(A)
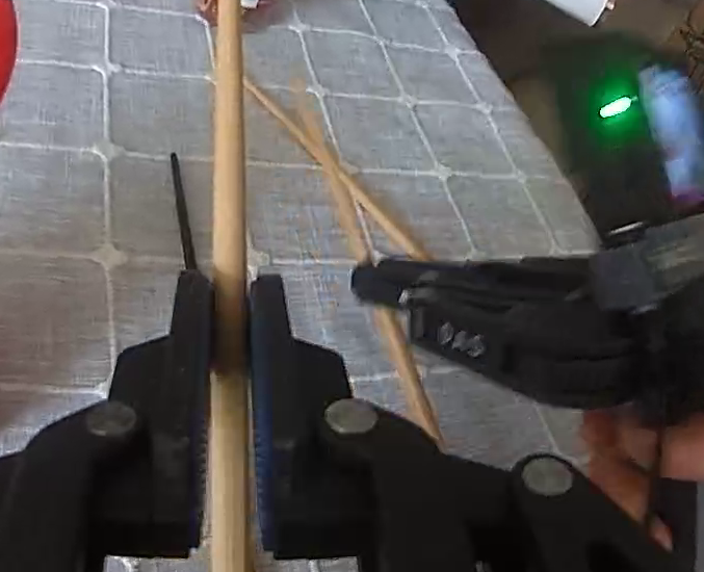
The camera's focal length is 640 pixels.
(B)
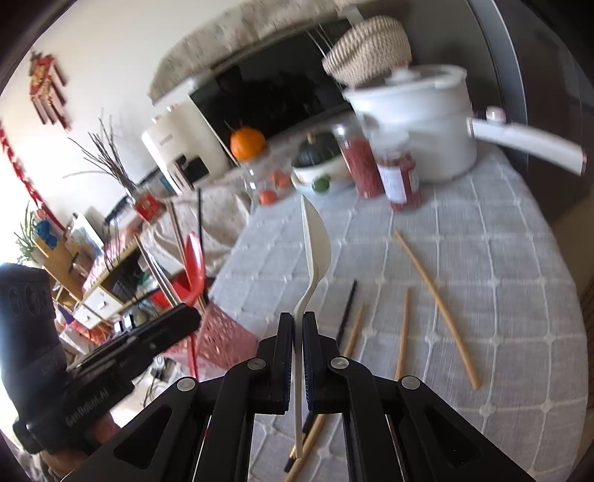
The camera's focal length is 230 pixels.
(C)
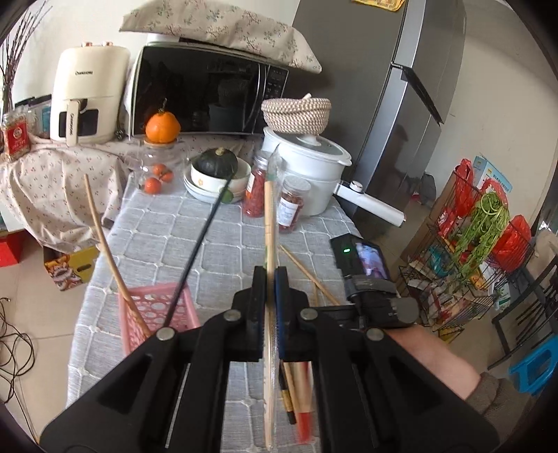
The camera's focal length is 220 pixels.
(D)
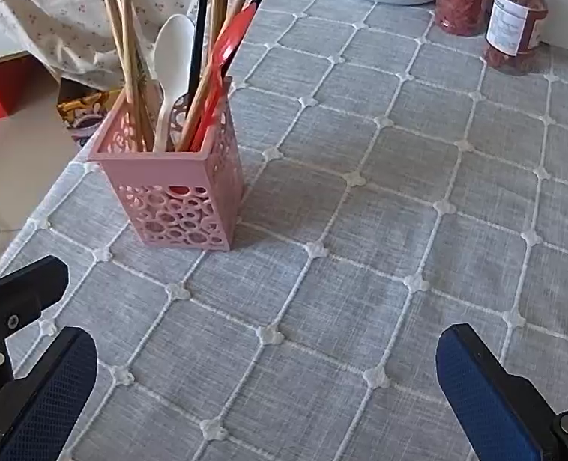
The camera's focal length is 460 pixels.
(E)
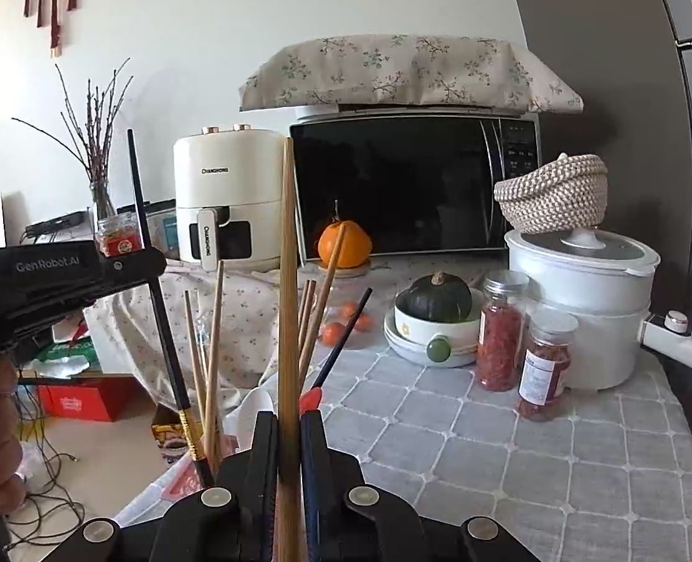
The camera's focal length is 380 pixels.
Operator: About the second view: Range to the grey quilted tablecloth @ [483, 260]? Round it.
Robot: The grey quilted tablecloth @ [483, 260] appears at a camera distance of 0.21 m.
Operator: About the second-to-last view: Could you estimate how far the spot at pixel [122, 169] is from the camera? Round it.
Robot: Looking through the camera, the spot at pixel [122, 169] is about 0.26 m away.
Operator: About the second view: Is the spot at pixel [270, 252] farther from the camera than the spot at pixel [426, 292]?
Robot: yes
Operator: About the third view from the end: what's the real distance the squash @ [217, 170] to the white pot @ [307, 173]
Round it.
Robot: In the real scene, the squash @ [217, 170] and the white pot @ [307, 173] are separated by 0.20 m, point to point.
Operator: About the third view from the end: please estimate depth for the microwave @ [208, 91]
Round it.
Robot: The microwave @ [208, 91] appears at a camera distance of 0.49 m.
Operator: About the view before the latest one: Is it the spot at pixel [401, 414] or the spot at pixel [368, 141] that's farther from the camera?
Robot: Of the spot at pixel [401, 414] and the spot at pixel [368, 141], the more remote from the camera is the spot at pixel [368, 141].
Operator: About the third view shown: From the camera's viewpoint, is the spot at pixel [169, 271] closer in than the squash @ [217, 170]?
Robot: yes
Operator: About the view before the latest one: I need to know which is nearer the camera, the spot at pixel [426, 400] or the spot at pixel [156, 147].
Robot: Out of the spot at pixel [426, 400] and the spot at pixel [156, 147], closest to the camera is the spot at pixel [426, 400].
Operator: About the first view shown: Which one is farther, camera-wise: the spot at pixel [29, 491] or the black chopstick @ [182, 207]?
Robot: Between the spot at pixel [29, 491] and the black chopstick @ [182, 207], the one lying at greater depth is the black chopstick @ [182, 207].
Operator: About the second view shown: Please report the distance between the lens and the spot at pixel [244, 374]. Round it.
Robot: From the lens, the spot at pixel [244, 374] is about 0.07 m away.
